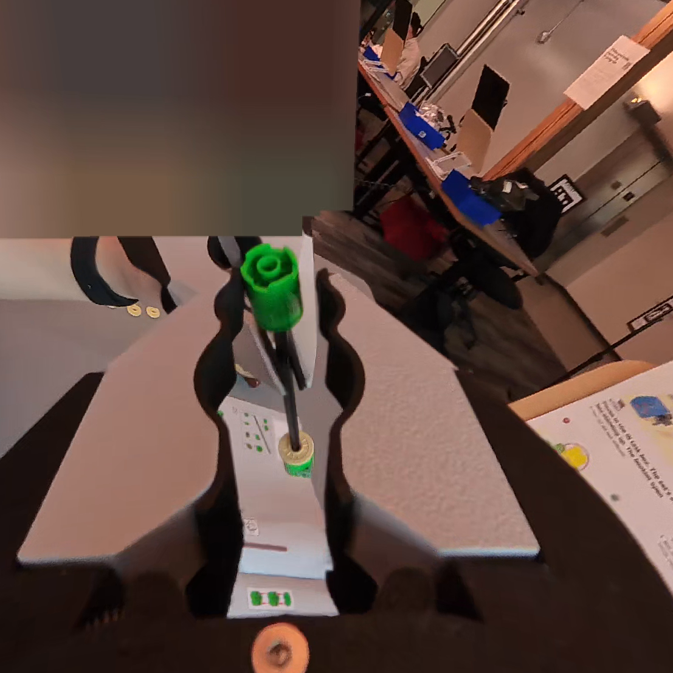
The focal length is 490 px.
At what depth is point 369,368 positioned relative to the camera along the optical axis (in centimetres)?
9.7

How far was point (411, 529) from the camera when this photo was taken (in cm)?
6.9

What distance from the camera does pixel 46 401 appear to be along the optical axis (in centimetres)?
41.0

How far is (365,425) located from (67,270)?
32.6 centimetres

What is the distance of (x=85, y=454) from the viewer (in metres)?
0.075

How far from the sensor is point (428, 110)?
10.264 ft

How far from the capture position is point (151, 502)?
69 millimetres

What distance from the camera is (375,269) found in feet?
10.664

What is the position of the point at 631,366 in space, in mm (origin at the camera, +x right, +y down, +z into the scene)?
(316, 30, 570)

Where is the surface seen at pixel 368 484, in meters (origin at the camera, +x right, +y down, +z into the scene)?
(0.004, 0.022, 0.074)

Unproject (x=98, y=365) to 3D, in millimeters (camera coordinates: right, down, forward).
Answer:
(-240, 27, 470)

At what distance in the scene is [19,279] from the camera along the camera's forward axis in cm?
35.0

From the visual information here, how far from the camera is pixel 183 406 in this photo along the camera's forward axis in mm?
85
